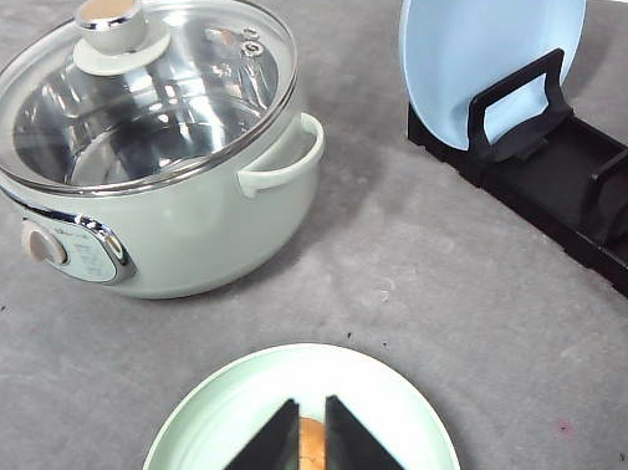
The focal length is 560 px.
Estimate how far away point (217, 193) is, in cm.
37.8
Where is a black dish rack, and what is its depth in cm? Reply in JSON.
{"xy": [618, 209], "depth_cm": 44.6}
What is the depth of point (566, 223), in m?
0.44
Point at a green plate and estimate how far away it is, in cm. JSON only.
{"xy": [234, 402], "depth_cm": 39.4}
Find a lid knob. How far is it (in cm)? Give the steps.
Position in the image: (110, 19)
Endpoints: (82, 32), (143, 15)
Apparent span = √((143 − 82)² + (32 − 15)²) = 63 px
Physical span ≈ 4.2 cm
Distance from the camera = focal length × physical span ÷ apparent span = 560 × 4.2 ÷ 63 = 37.3 cm
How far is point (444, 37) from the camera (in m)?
0.47
